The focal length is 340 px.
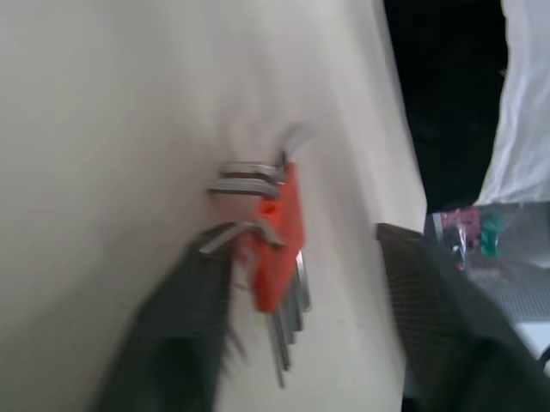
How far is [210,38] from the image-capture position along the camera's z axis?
0.334 ft

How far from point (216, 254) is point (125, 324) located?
2.5 cm

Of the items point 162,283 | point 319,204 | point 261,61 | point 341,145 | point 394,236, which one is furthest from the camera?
point 341,145

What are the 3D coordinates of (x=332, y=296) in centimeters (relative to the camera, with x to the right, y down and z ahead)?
(2.6, 4.0, 15.4)

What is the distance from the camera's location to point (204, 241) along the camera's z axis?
3.24 inches

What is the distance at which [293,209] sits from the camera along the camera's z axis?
0.363ft

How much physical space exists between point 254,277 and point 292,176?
1.66 inches

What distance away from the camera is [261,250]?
8.9 cm

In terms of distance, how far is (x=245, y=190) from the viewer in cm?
9.8

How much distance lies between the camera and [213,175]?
3.72 inches

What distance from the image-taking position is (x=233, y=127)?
10.5 cm

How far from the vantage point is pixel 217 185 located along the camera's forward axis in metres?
0.09

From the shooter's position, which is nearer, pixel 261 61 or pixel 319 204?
pixel 261 61

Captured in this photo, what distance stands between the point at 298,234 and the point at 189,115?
0.166ft

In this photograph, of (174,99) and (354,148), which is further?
(354,148)

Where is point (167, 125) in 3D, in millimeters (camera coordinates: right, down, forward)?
(-26, -20, 83)

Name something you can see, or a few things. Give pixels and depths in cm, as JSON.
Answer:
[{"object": "hex key holder", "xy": [278, 249], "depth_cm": 9.3}]

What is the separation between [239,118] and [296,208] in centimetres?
3.4
